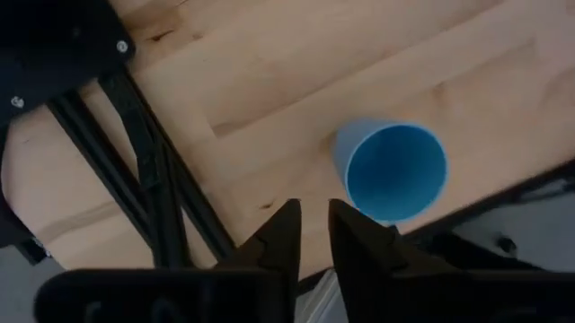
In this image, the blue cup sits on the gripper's right.
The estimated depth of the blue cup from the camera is 286 millimetres.
